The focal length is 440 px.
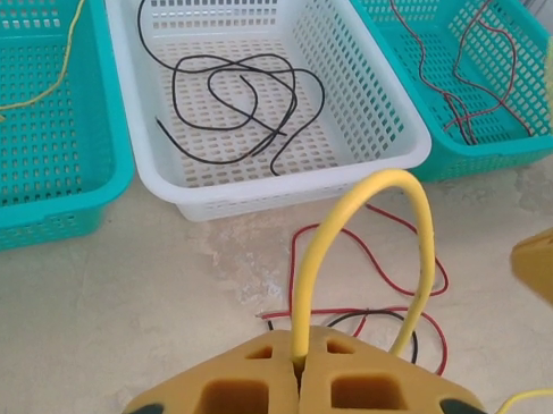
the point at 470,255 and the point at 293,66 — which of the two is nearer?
the point at 470,255

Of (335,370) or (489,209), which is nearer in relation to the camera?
(335,370)

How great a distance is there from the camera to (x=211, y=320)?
0.391m

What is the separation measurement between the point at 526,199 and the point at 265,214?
0.331m

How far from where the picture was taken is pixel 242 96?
52.9 cm

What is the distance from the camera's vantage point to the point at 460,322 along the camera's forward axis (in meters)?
0.430

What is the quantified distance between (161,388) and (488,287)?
18.07 inches

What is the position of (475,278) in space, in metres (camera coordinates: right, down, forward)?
(0.210, 0.075, 0.461)

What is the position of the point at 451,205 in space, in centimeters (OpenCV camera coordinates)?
(20.3, -0.1, 50.7)

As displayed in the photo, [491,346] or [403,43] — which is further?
[403,43]

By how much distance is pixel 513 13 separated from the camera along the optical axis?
1.910 feet

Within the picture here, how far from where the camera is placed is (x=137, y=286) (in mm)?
396

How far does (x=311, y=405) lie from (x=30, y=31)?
59.0 cm

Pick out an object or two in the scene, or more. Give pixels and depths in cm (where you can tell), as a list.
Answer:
- white basket [310, 185]: 35.7 cm
- yellow cable [373, 183]

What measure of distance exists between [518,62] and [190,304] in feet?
1.736

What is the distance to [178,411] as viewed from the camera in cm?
6.4

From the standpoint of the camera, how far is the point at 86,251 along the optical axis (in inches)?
15.92

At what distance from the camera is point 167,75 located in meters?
0.526
